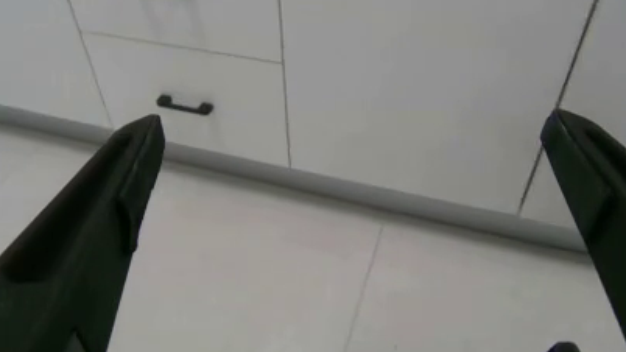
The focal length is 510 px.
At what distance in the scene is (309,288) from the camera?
840mm

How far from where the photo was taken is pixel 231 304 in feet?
2.706

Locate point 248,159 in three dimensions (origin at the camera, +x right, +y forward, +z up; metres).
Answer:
(-0.122, 0.969, 0.032)

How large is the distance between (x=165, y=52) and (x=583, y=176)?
0.792 meters

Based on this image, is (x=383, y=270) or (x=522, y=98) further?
(x=383, y=270)

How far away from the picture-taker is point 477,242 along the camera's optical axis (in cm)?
89.8

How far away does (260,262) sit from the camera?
87.8cm

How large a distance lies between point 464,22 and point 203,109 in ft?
1.445

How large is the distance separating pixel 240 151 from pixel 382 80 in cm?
30.6

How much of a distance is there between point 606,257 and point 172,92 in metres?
0.837

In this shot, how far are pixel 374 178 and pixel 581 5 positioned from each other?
39.8cm

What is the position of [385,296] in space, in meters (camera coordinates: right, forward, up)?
(0.118, 0.828, -0.195)

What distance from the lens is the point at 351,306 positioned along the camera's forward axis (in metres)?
0.818

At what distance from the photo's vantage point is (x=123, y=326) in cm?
80.0

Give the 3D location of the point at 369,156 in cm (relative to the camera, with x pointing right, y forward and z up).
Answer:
(9.3, 82.7, 3.2)

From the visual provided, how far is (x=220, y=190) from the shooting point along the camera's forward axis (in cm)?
99.4

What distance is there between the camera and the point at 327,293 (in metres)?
0.835

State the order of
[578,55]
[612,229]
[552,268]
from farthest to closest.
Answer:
[552,268]
[578,55]
[612,229]

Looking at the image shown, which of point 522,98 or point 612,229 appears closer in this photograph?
point 612,229

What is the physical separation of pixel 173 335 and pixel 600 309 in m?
0.674

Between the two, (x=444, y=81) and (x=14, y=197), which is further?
(x=14, y=197)

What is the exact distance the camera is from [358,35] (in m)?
0.690

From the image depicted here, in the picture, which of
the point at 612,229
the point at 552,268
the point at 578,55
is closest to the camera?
the point at 612,229
